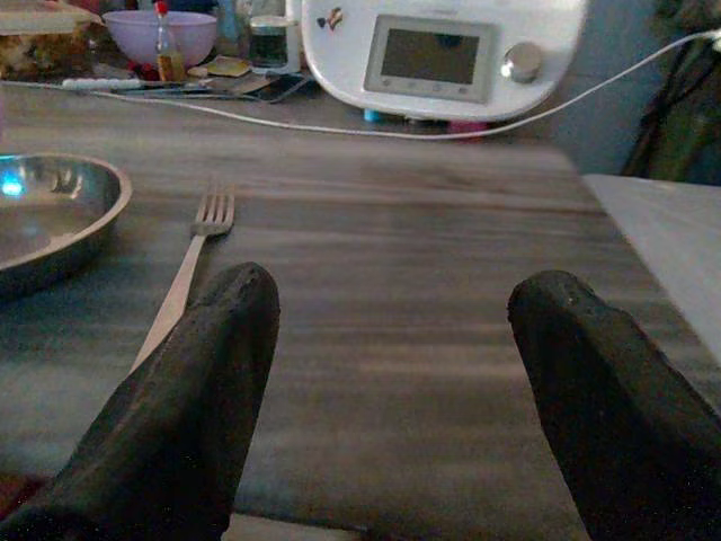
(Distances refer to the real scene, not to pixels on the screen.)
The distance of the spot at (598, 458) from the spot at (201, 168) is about 320 mm.
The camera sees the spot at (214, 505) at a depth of 67 mm.
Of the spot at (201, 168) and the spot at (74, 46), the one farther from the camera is the spot at (74, 46).
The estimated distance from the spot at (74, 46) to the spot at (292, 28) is 256 mm.
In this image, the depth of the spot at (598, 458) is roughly 69 mm.
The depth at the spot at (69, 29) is 513 mm.
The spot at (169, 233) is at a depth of 248 mm.
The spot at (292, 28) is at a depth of 586 mm.
